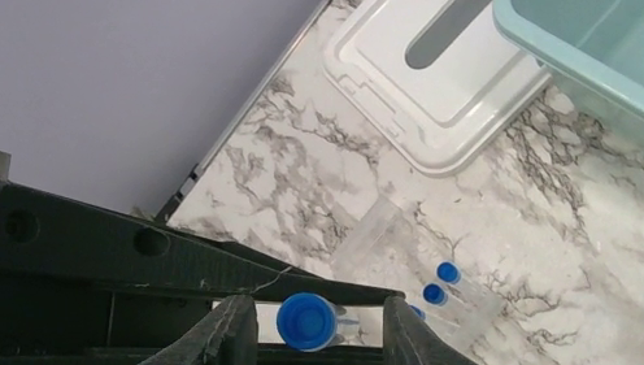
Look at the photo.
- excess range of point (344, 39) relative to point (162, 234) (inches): 17
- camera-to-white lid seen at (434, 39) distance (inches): 21
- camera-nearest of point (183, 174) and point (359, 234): point (359, 234)
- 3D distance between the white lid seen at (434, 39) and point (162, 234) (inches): 17
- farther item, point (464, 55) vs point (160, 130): point (160, 130)
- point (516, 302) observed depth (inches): 17
